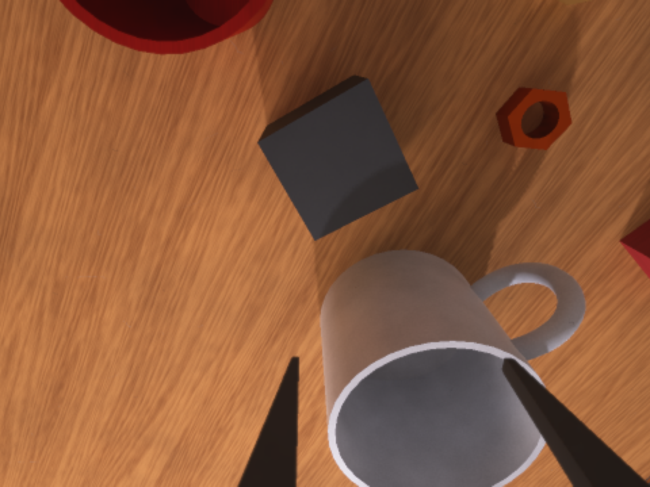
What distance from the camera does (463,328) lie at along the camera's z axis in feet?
0.561

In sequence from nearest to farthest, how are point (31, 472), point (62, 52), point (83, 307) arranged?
point (62, 52)
point (83, 307)
point (31, 472)

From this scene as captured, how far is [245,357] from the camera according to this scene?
26.2 centimetres

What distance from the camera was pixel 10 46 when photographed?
0.611ft

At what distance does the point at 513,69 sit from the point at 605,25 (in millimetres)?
41

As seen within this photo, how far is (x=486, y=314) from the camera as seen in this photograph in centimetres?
19.5

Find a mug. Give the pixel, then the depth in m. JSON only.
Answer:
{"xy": [432, 391], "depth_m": 0.254}

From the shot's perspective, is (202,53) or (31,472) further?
(31,472)

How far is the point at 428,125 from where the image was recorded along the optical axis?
212 mm

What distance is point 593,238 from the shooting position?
0.791 feet

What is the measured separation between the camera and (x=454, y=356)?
26.2 centimetres

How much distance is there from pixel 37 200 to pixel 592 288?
12.29 inches

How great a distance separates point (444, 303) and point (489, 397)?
0.232ft

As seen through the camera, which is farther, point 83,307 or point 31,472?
point 31,472

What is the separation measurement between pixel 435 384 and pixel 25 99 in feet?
0.884

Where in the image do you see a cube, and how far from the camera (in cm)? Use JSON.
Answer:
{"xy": [337, 157], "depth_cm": 16.8}

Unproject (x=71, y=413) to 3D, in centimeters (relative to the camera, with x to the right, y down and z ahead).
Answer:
(-17.3, 11.6, 27.4)

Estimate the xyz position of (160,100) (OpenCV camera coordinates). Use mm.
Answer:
(-80, -70, 200)

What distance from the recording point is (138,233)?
226mm

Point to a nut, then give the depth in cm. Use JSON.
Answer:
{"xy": [547, 125], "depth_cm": 20.9}
